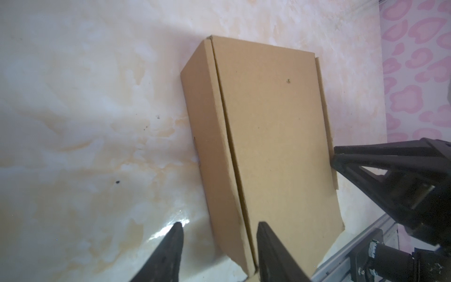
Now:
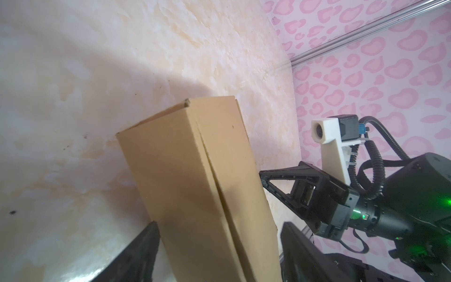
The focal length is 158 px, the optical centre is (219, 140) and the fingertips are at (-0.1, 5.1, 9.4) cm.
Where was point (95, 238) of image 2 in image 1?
[175, 206]
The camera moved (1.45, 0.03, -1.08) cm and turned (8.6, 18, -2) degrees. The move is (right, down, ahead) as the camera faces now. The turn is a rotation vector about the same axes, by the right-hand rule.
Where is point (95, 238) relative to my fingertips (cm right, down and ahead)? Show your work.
In image 1: (175, 206)
Lens distortion: small
Without the rotation = (175, 206) rotated by (-8.6, -18, 2) degrees = (103, 248)
Parallax in y = 248 − 238 = 10 px
Pixels from centre = 248 − 140 = 108 px
Depth = (focal length × move down − pixels from centre × move ahead) / parallax = (158 × 0.03 − 108 × (-1.08)) / 10 = (4.74 − (-116.64)) / 10 = 121.38 / 10 = 12.1 cm
Right of the camera ≈ -9.5 cm
Down from the camera ≈ 7.0 cm
From the fingertips = (right, down, depth) − fingertips = (-9.5, 7.0, 12.1) − (-0.1, 5.1, 9.4) = (-9.4, 1.9, 2.7) cm
Between the fingers? no
